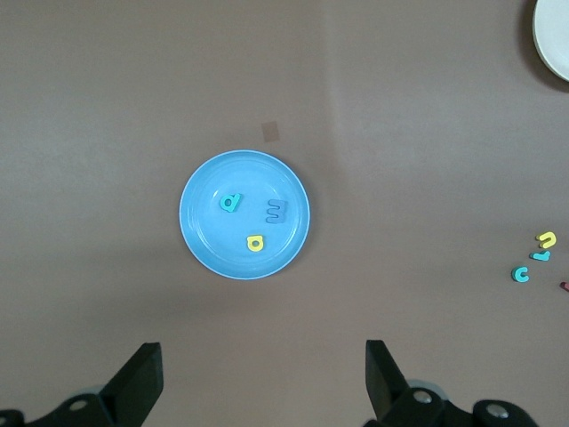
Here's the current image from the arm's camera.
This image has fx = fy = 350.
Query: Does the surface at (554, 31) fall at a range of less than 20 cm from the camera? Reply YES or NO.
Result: NO
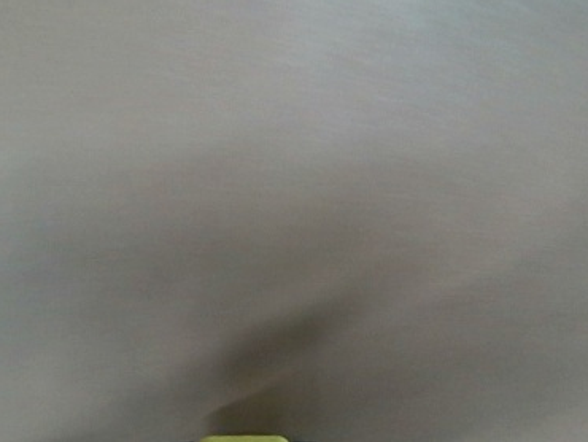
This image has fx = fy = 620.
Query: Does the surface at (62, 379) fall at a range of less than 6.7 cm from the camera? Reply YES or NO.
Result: NO
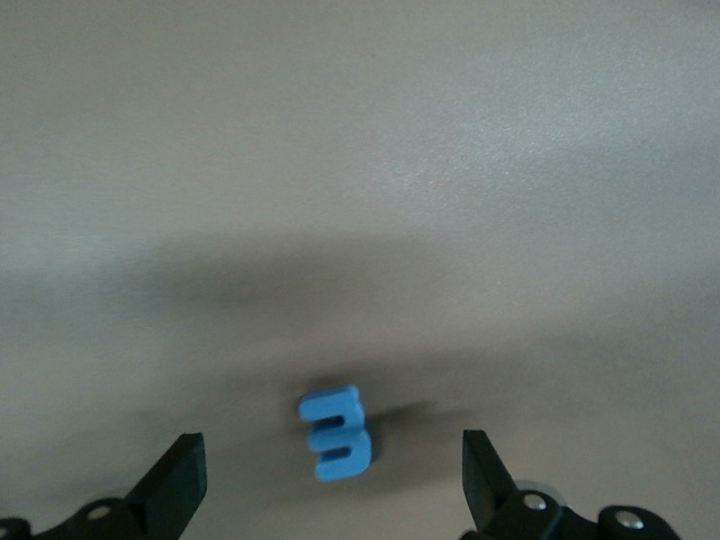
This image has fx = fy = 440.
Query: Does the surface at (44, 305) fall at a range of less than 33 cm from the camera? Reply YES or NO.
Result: YES
